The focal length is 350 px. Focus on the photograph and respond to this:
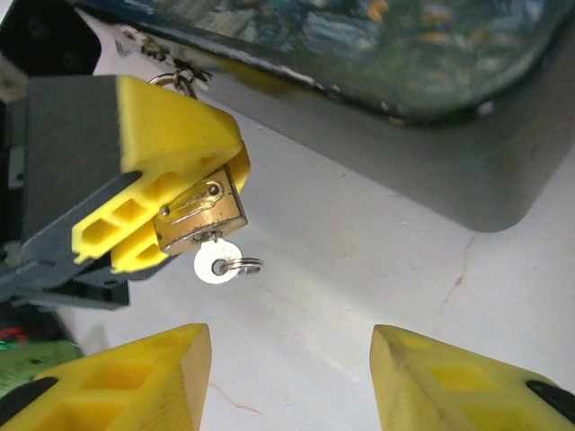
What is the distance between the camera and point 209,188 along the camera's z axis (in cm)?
11.6

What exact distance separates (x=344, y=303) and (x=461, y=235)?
0.060m

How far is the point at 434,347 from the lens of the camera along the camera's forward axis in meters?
0.077

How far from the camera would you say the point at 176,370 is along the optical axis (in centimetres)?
7.0

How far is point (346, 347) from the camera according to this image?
161 mm

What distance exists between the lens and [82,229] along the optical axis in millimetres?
101

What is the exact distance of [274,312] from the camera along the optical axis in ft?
0.620

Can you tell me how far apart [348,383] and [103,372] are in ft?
0.388

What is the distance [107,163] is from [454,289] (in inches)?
5.15

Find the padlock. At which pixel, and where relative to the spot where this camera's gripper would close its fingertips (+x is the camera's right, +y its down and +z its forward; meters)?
(199, 214), offset (-0.029, -0.034, 0.020)

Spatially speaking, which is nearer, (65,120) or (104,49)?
(65,120)

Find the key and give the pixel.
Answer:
[214,264]

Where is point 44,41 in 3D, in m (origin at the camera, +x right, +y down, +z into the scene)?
(-0.101, -0.073, 0.147)

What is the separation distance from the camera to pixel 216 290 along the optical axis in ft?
0.716

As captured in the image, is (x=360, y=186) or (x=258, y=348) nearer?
(x=360, y=186)

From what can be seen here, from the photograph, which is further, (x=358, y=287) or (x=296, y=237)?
(x=296, y=237)

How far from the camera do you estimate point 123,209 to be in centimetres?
10.8

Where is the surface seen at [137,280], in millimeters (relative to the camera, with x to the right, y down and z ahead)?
(-59, 27, 141)

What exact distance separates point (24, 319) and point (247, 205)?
301mm
